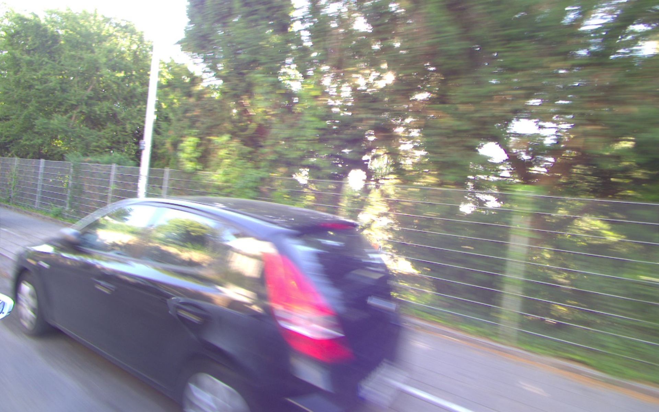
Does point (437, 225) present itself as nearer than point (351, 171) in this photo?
Yes

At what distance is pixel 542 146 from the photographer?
4.15 m

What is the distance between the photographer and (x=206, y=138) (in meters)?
7.46

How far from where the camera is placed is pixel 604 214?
7317 mm

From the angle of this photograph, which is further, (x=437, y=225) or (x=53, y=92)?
(x=53, y=92)

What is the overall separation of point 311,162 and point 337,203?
1.34 meters

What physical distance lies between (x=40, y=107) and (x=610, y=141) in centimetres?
1717

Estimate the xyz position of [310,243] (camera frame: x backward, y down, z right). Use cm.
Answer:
(-230, 19, -14)

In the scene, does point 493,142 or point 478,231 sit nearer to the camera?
point 478,231

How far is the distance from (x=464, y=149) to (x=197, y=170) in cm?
582

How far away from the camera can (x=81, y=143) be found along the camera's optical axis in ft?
43.8

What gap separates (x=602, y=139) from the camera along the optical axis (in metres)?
3.78

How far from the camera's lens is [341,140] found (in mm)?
5675

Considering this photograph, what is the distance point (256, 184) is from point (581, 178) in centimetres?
675

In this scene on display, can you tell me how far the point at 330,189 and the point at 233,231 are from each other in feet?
14.8

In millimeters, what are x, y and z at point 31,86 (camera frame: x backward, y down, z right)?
(-13697, -4997, -12101)

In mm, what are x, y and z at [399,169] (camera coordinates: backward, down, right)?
(-5521, -719, 1116)

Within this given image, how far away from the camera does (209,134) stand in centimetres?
743

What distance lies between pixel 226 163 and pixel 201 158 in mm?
1063

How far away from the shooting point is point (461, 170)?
4700 mm

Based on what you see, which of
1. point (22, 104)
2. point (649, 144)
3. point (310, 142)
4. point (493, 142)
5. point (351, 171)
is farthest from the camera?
point (22, 104)

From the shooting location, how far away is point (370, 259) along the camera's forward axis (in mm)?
2780

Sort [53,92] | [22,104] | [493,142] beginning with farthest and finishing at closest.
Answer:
1. [22,104]
2. [53,92]
3. [493,142]
